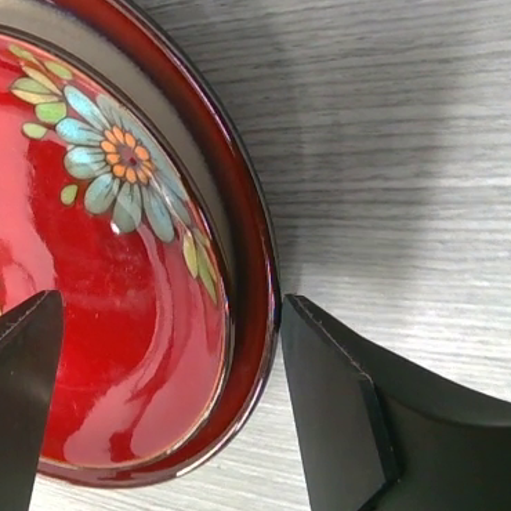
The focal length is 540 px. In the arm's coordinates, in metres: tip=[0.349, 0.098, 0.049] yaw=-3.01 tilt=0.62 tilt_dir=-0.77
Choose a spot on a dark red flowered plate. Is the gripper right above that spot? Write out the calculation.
Dark red flowered plate: at (0, 140)
Spot straight below the gripper: (180, 292)
Offset right in the picture ~ -0.063 m
Offset up in the picture ~ 0.038 m
Picture right, in the arm's axes = (cos(yaw), sin(yaw)) = (cos(-3.01), sin(-3.01)) = (-0.991, -0.131)
Picture up, in the arm's axes = (-sin(yaw), cos(yaw)) = (0.131, -0.991)
Move = offset right * picture right + offset up * picture up = -0.063 * (-0.991, -0.131) + 0.038 * (0.131, -0.991) = (0.067, -0.029) m
Target = tip + move = (0.349, 0.098) + (0.067, -0.029) = (0.416, 0.069) m
Length of the move = sqrt(0.067**2 + (-0.029)**2) = 0.073 m
Lined up (within 0.02 m)? 0.073 >= 0.02, so no
